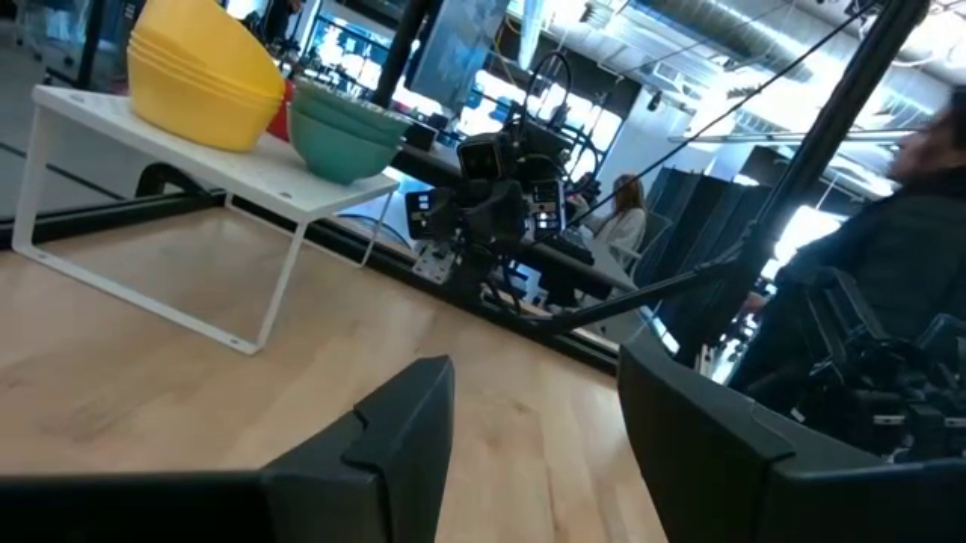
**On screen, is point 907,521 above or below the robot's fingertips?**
Below.

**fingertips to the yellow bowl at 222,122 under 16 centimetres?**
No.

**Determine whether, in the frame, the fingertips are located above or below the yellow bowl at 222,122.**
Below.

